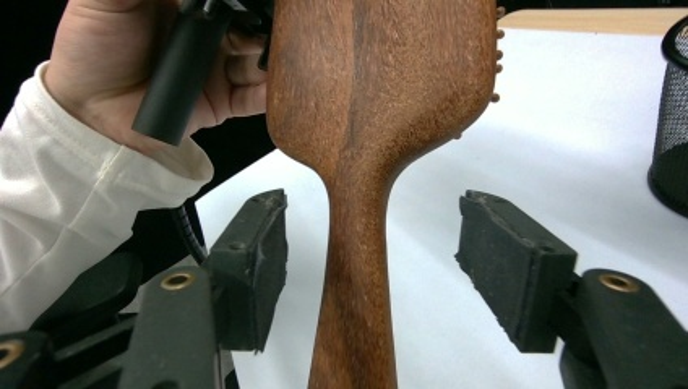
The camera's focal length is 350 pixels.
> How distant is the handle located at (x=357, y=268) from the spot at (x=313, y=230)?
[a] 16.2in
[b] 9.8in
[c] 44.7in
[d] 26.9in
b
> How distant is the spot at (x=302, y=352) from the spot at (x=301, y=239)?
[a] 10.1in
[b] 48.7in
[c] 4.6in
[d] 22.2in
c
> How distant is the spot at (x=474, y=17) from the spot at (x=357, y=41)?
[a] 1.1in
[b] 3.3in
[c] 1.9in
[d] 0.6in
a
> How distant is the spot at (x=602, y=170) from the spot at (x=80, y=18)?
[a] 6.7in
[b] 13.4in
b
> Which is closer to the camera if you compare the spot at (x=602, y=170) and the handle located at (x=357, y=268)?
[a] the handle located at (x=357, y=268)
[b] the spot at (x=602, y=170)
a
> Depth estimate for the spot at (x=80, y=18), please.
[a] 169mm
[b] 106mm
a
